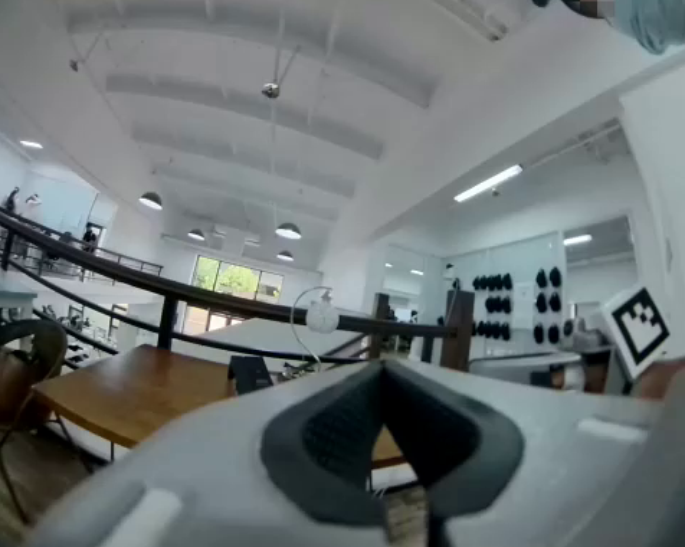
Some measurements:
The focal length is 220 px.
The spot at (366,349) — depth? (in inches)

About 112.9 inches

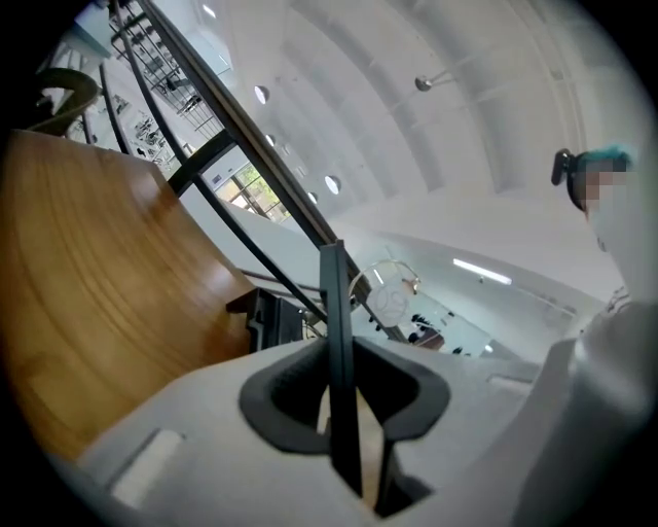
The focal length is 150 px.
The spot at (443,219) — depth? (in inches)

About 84.6 inches

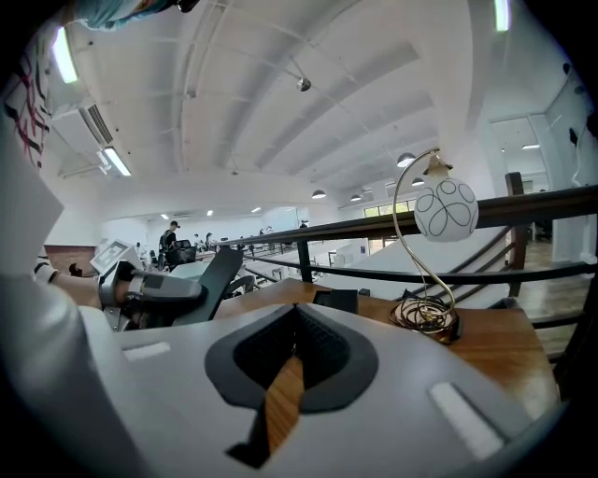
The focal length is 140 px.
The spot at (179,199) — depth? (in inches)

About 148.4 inches

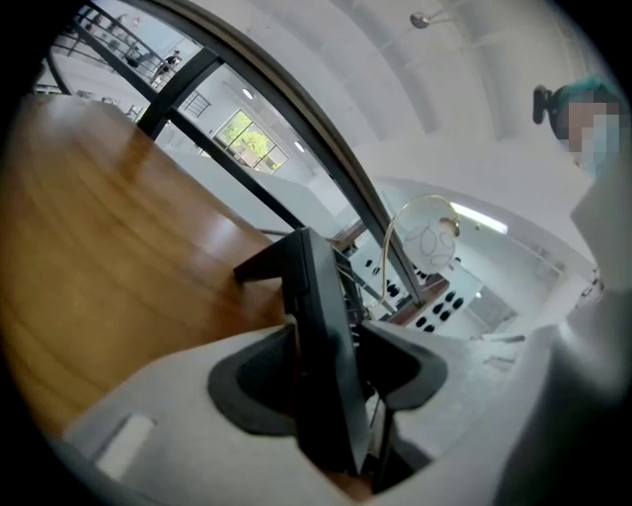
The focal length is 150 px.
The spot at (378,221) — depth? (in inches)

About 18.7 inches

